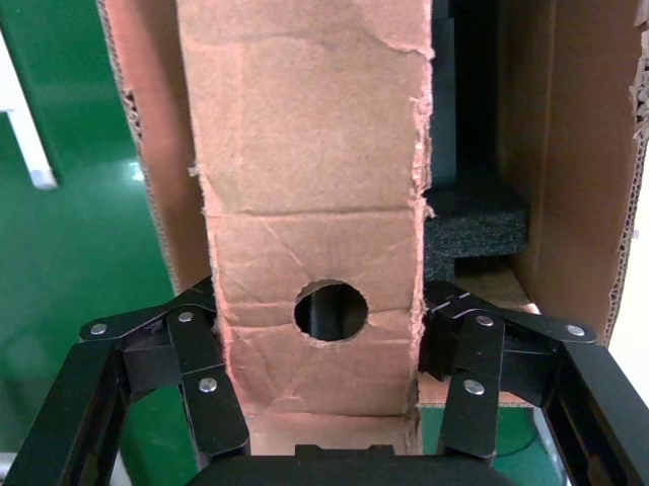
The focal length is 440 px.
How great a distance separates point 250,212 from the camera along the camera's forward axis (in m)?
0.107

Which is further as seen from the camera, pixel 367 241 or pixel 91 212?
pixel 91 212

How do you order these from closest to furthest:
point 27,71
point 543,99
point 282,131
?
point 282,131 < point 543,99 < point 27,71

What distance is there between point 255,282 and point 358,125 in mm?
46

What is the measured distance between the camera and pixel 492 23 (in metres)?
0.457

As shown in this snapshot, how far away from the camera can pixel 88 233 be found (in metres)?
1.280

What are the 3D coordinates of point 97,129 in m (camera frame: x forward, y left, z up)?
(1.122, 0.603, 0.304)

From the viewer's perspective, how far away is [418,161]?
0.102 metres

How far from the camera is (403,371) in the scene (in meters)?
0.118

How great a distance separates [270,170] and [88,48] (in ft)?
3.860

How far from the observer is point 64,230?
128.4 centimetres

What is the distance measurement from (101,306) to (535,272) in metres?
1.381

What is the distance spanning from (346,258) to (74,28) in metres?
1.206

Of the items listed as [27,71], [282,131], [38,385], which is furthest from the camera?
[38,385]

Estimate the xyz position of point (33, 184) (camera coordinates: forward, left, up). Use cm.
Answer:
(121.7, 85.2, 17.2)

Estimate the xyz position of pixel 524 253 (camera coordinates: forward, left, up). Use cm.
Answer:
(43.4, -18.8, -1.0)

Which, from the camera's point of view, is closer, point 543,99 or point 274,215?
point 274,215

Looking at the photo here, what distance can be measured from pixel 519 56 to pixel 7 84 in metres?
1.224

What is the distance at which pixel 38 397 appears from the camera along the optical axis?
1.672 meters

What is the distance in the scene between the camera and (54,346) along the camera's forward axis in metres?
1.531

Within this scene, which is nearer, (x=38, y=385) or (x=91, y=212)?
(x=91, y=212)

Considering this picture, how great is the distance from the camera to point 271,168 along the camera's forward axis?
104 mm

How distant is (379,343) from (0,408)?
7.291ft
